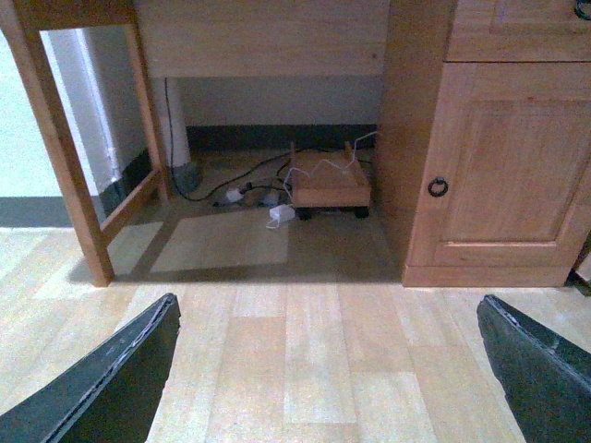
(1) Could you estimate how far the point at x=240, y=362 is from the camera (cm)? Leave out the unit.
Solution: 74.1
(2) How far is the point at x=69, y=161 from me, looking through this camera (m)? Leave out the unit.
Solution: 0.773
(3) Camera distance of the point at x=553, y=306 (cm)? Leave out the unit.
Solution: 85.8
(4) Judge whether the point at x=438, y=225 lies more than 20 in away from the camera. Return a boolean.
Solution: True
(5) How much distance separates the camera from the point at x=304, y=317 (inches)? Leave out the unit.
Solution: 33.2
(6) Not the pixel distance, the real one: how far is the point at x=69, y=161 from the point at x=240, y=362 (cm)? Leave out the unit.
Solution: 55.4
